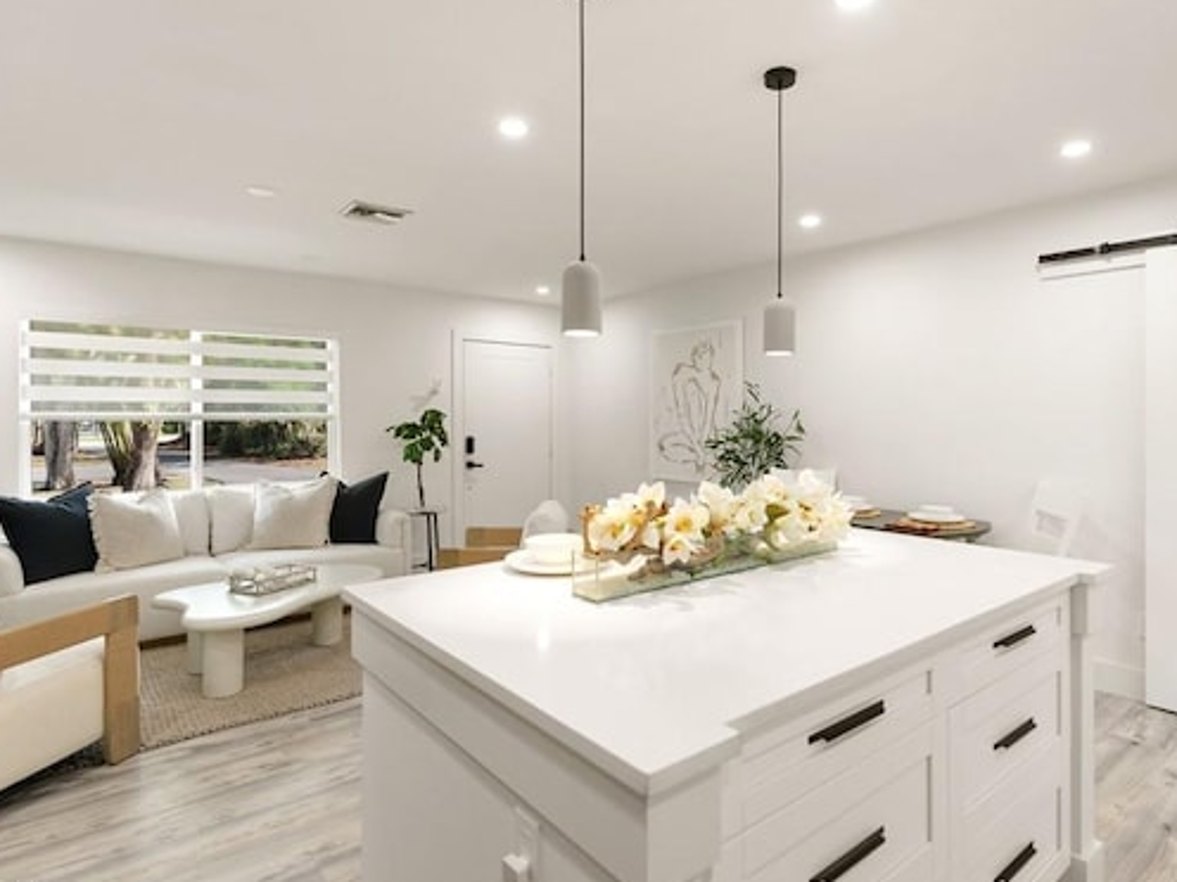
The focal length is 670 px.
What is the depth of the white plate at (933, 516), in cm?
362.9
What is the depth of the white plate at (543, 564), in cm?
181.5
